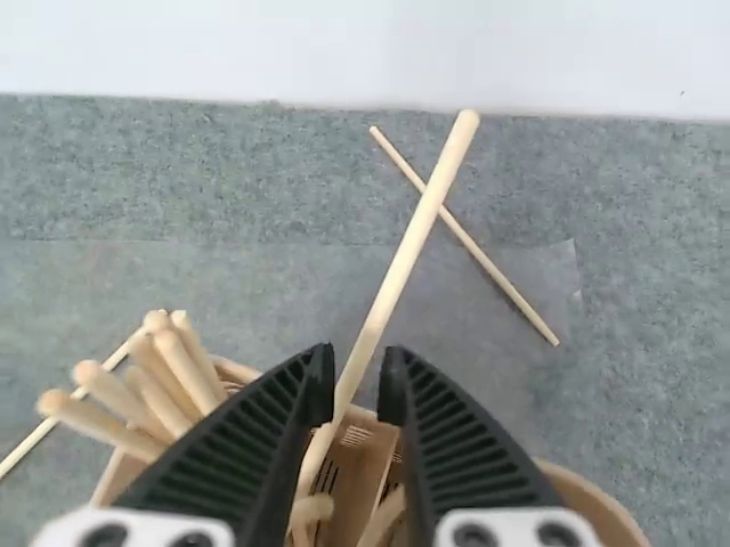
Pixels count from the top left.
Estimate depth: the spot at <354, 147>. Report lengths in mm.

It's 365 mm away.

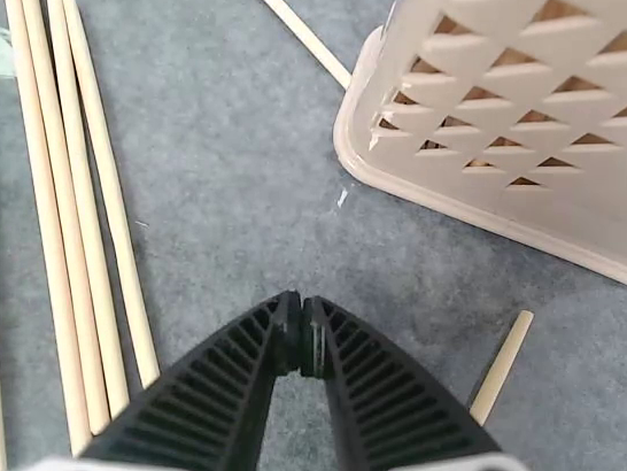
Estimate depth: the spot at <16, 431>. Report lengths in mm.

It's 158 mm away.

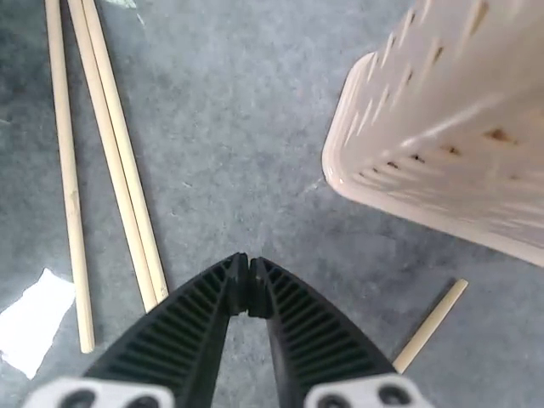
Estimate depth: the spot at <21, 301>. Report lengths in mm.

It's 170 mm away.

